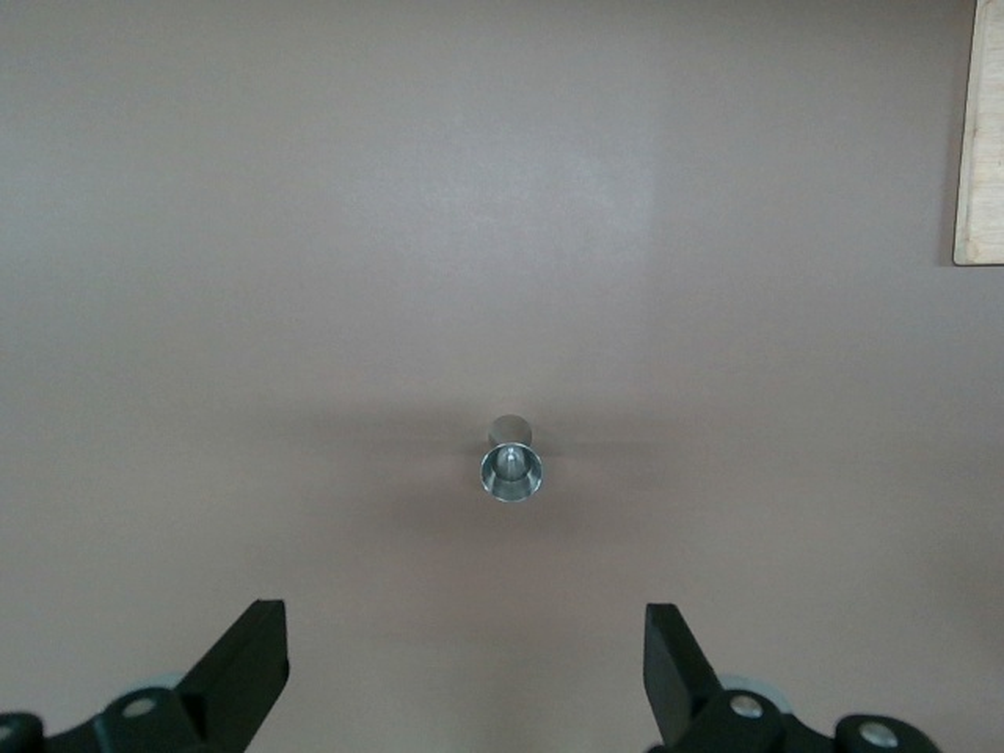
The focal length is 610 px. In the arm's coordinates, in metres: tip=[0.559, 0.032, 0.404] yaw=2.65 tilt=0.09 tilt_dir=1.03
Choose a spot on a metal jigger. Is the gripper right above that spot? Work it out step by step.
Metal jigger: pixel (510, 466)
Spot straight below the gripper: (498, 370)
Gap right in the image ≈ 0.010 m
Gap up in the image ≈ -0.070 m
Image right, in the arm's axes = (cos(yaw), sin(yaw)) = (cos(2.65), sin(2.65)) = (-0.882, 0.472)
Image up, in the arm's axes = (-sin(yaw), cos(yaw)) = (-0.472, -0.882)
Move = gap right * image right + gap up * image up = 0.010 * (-0.882, 0.472) + (-0.070) * (-0.472, -0.882) = (0.024, 0.066) m
Target = tip + move = (0.559, 0.032) + (0.024, 0.066) = (0.583, 0.098) m
Distance to move = sqrt(0.024^2 + 0.066^2) = 0.070 m
Lined up (within 0.02 m)? 0.070 >= 0.02, so no
